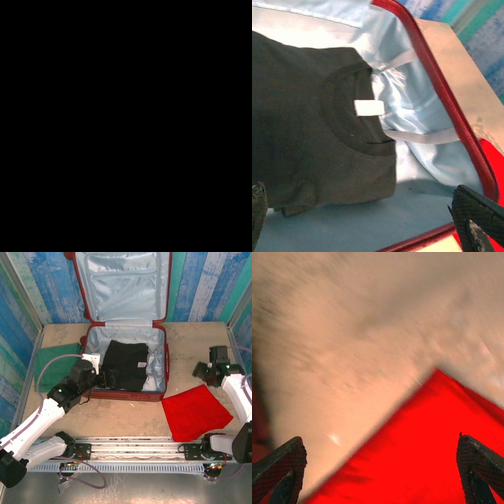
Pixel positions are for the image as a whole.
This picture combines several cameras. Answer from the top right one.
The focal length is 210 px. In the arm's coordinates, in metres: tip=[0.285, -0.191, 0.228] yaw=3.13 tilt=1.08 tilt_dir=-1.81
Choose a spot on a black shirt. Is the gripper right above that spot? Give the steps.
Black shirt: pixel (304, 120)
Where the gripper would land: (300, 230)
Offset right in the image ~ -0.016 m
Offset up in the image ~ 0.137 m
Image right, in the arm's axes = (cos(yaw), sin(yaw)) = (cos(3.13), sin(3.13)) = (-1.000, 0.012)
Image up, in the arm's axes = (-sin(yaw), cos(yaw)) = (-0.012, -1.000)
Move = offset right * image right + offset up * image up = -0.016 * (-1.000, 0.012) + 0.137 * (-0.012, -1.000) = (0.014, -0.137) m
Goal = tip + move = (0.285, -0.191) + (0.014, -0.137) = (0.299, -0.328) m
Length of the move = sqrt(0.014**2 + (-0.137)**2) = 0.138 m
Lined up (within 0.02 m)? 0.138 >= 0.02, so no
